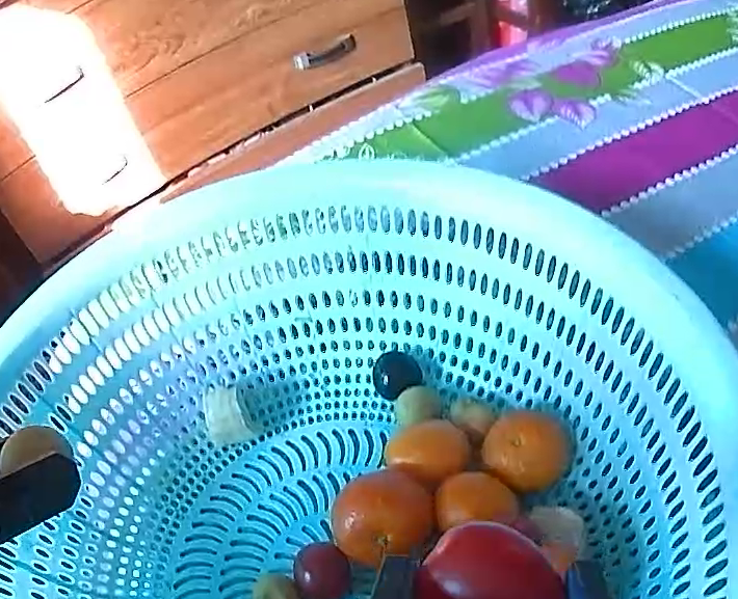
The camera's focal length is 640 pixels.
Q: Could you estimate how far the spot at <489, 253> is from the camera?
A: ~297 mm
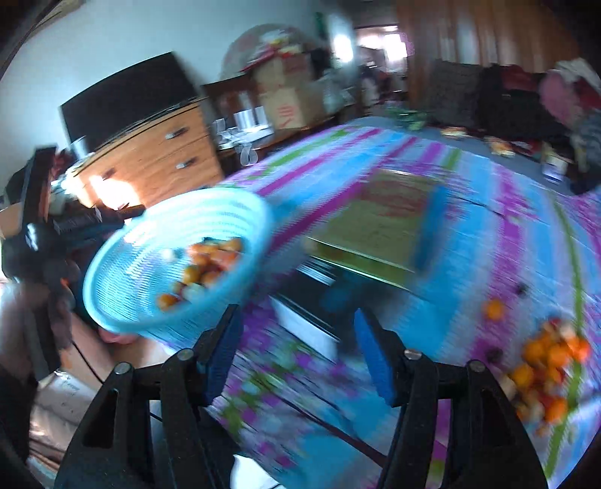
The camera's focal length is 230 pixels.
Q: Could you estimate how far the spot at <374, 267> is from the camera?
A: ~239 mm
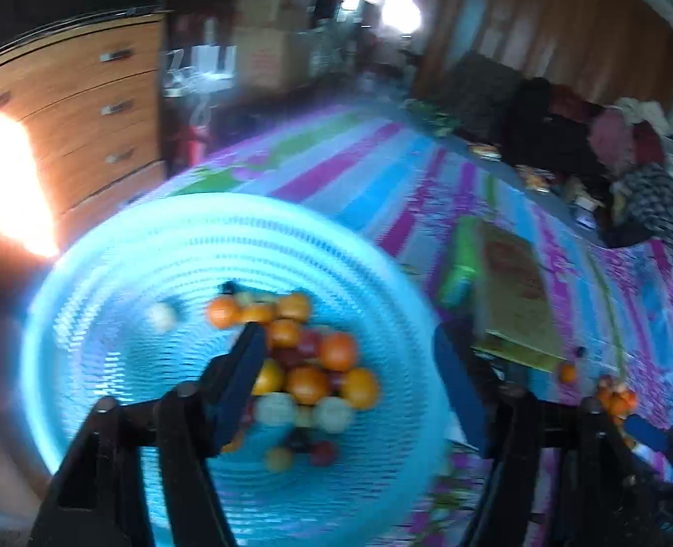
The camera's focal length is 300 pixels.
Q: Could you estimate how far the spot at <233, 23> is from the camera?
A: ~1081 mm
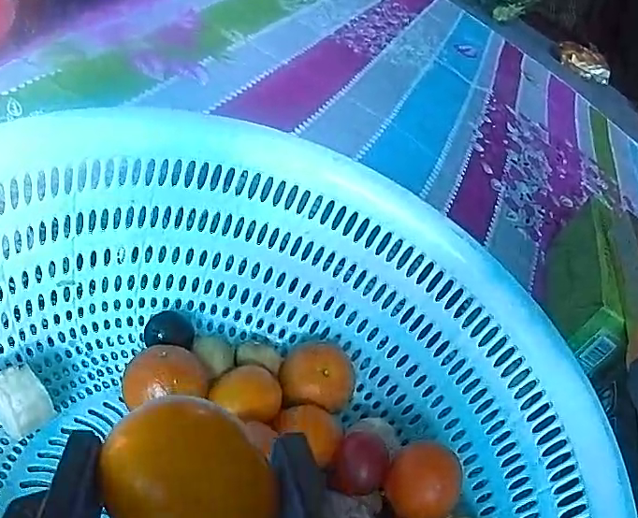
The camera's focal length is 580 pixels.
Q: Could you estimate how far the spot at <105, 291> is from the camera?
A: ~261 mm
